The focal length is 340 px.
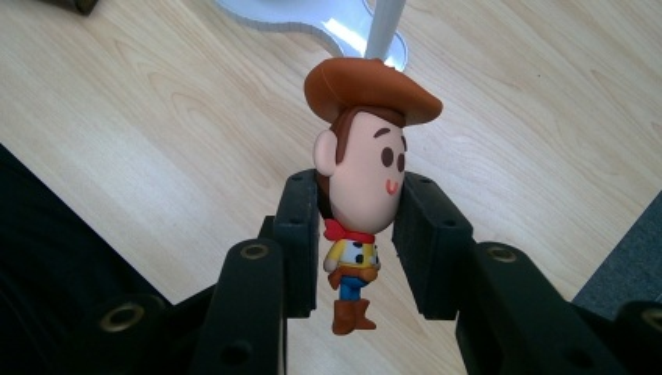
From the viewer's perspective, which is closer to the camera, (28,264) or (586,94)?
(586,94)

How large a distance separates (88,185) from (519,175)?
39.9cm

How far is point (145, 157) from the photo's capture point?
31.2 cm

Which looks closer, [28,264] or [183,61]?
[183,61]

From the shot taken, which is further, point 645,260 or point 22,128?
point 645,260

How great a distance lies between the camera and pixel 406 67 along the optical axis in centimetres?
32.2

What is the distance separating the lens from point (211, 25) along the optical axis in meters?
0.322

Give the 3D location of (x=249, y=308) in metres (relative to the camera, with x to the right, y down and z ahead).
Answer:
(-0.014, 0.020, 0.057)

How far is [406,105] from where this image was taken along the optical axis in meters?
0.091

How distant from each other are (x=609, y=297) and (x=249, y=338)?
1352 mm

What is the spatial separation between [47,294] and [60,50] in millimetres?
243

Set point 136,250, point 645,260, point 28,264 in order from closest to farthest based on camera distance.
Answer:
point 136,250 < point 28,264 < point 645,260

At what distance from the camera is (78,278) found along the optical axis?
13.69 inches

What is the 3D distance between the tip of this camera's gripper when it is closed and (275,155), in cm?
21.3

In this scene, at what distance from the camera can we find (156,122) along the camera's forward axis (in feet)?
1.031

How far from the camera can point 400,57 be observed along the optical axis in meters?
0.309

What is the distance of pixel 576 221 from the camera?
31.4 centimetres

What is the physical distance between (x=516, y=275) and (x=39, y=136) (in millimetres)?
398

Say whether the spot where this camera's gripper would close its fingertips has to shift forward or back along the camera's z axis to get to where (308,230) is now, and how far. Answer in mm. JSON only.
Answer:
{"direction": "back", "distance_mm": 34}

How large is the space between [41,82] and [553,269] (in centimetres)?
50.7

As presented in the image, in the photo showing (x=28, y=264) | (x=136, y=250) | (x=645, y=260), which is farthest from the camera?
(x=645, y=260)

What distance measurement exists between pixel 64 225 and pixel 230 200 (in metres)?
0.194

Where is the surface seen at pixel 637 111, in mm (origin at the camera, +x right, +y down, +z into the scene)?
(295, -72, 324)

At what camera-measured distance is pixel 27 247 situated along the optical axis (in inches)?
13.78

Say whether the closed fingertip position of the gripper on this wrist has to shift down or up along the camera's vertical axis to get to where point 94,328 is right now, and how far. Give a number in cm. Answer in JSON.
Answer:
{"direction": "down", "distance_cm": 1.7}

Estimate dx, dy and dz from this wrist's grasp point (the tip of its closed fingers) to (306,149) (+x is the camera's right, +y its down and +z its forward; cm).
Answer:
(-3.1, -4.2, 20.2)

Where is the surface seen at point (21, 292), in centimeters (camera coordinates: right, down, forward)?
(-31.5, 10.8, 34.4)
